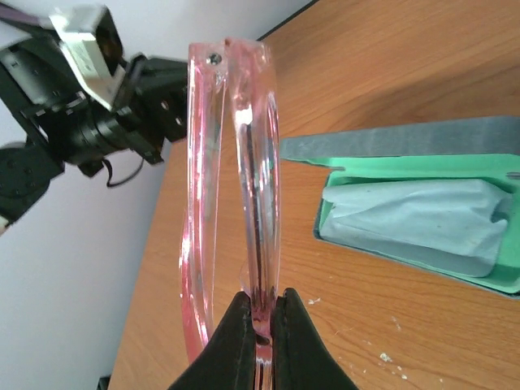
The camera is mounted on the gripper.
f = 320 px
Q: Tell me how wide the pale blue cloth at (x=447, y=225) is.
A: 5.6 centimeters
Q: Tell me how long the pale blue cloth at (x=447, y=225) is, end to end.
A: 13.1 centimeters
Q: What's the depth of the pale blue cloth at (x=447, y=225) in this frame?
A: 20.9 centimeters
